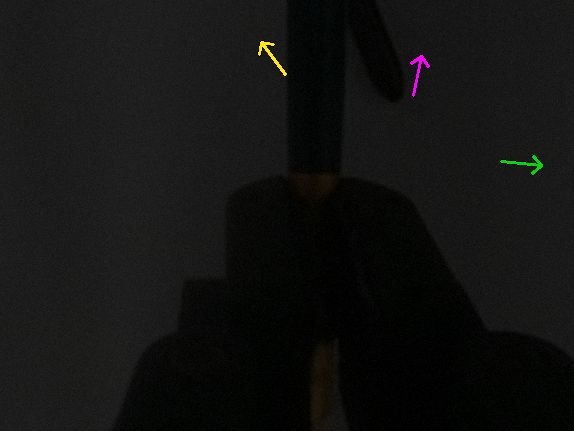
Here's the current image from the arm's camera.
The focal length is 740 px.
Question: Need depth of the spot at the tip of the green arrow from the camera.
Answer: approximately 182 millimeters

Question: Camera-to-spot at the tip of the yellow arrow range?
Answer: approximately 168 millimeters

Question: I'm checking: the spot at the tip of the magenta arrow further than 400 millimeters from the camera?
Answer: no

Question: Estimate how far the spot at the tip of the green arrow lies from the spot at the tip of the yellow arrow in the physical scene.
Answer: approximately 74 millimeters

